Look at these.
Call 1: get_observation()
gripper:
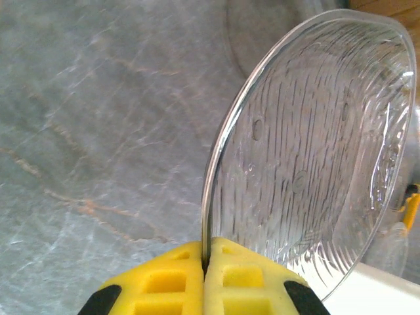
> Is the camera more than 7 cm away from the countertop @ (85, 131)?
yes
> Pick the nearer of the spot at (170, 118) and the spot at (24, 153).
the spot at (24, 153)
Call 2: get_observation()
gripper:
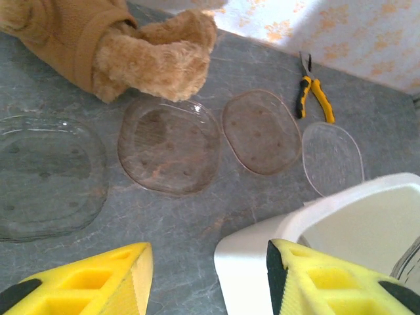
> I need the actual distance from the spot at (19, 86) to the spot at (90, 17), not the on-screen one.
about 13.2 cm
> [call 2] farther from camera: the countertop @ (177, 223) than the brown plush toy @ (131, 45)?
yes
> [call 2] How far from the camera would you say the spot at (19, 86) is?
about 31.7 cm
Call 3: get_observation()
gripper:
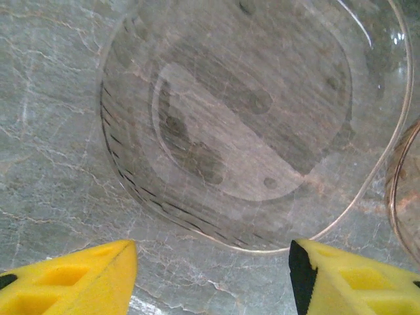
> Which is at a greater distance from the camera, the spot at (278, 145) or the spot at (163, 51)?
the spot at (278, 145)
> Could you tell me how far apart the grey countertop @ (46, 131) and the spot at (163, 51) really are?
about 6.3 cm
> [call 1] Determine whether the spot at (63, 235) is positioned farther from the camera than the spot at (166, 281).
yes
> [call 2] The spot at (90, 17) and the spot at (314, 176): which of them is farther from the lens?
the spot at (314, 176)
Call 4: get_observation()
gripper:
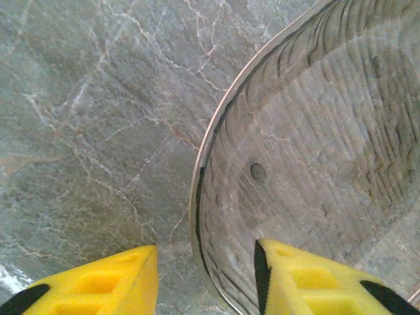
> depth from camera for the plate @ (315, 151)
about 10.4 cm
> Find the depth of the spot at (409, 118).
about 11.9 cm
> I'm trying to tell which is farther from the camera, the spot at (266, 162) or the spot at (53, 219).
the spot at (266, 162)
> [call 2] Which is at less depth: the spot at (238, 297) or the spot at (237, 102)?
the spot at (238, 297)
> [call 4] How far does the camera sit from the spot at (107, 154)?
about 7.7 cm
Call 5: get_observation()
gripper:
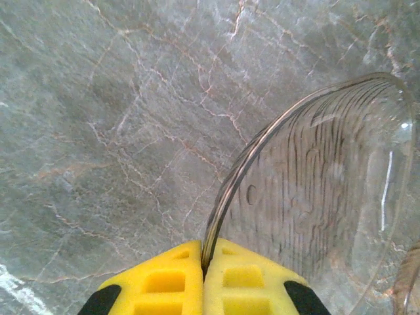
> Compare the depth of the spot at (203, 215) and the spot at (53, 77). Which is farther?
the spot at (203, 215)
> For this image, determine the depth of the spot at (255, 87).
about 12.6 cm
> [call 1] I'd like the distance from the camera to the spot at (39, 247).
about 15.6 cm
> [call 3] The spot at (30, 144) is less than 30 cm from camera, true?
yes
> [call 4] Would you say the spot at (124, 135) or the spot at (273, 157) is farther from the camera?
the spot at (273, 157)
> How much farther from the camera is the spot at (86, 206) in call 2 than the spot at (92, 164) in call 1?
14.1 cm
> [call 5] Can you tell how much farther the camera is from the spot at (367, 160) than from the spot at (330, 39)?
about 3.2 cm
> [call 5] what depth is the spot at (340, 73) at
about 14.3 cm
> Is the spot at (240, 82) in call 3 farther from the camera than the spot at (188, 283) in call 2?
no
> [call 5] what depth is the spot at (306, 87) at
about 13.7 cm
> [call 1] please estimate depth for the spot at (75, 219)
about 16.6 cm
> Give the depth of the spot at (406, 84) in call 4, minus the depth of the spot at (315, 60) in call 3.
-2.5 cm
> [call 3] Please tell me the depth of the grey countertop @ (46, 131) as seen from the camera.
about 11.2 cm
